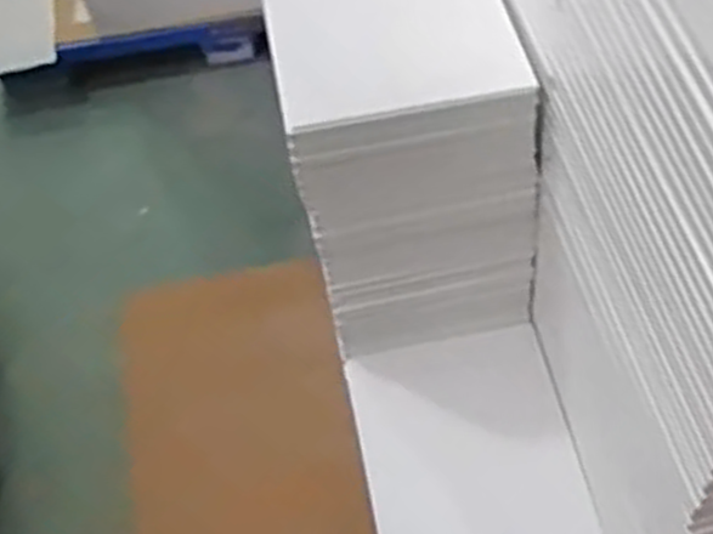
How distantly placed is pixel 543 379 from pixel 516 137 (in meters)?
0.363

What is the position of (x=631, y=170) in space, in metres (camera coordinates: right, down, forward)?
(0.240, -0.083, 0.831)

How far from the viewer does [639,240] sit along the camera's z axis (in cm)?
83.5

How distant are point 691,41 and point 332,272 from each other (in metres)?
0.615

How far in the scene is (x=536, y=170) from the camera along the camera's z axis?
110.1 cm

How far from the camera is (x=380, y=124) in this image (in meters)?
1.022

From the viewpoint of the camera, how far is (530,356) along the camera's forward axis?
1.279 metres

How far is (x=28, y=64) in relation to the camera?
2551mm

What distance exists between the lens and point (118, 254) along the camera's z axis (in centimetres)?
239.5

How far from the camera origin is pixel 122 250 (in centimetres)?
239.5

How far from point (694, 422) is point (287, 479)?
3.268ft

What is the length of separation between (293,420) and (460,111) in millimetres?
861

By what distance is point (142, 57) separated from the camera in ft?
8.442

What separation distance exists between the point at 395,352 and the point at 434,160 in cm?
37.7

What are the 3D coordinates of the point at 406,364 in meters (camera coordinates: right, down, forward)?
(0.073, 0.139, 1.352)

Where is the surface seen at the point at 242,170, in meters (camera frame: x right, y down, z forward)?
(-0.265, -0.226, 2.367)

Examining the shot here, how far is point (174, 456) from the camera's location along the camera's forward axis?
1830 mm

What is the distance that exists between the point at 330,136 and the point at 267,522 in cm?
81.2
